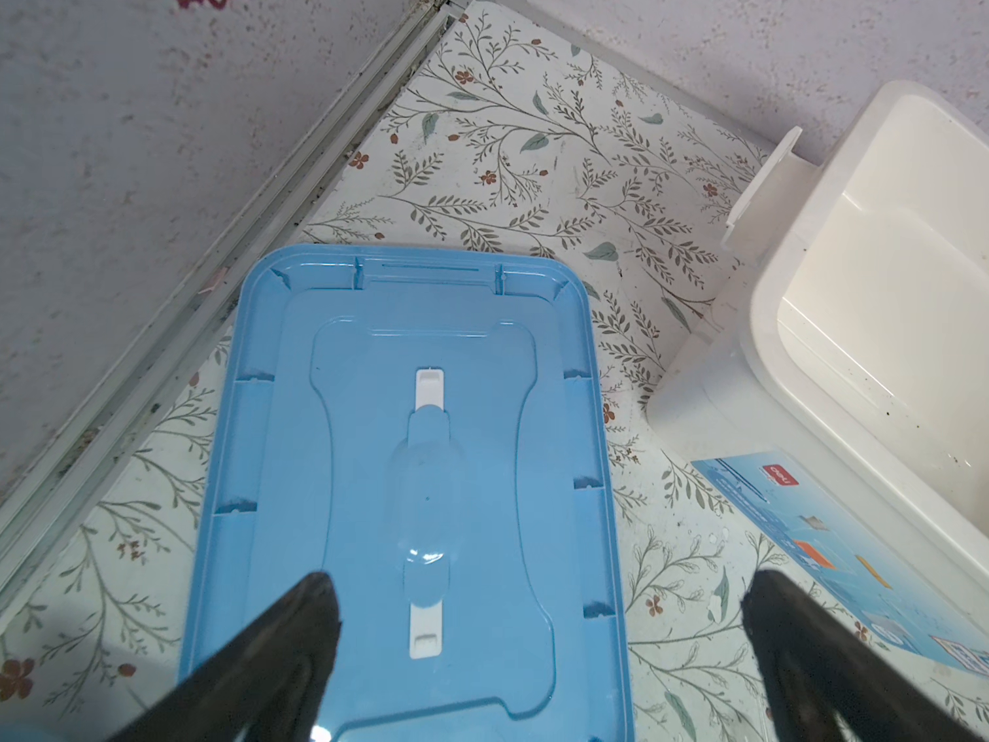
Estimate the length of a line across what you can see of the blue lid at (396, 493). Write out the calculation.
True span ≈ 24.9 cm
Opposite edges: (207, 491), (610, 496)
Span in the image = sqrt((610 - 207)^2 + (496 - 491)^2) = 403 px
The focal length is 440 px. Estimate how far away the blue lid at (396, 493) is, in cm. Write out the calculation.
Depth = focal length * true span / span in the image = 440 * 24.9 / 403 = 27.2 cm
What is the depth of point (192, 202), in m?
0.326
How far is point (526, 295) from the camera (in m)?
0.351
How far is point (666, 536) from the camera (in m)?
0.319
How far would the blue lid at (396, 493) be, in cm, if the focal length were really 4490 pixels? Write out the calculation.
Depth = focal length * true span / span in the image = 4490 * 24.9 / 403 = 277.4 cm
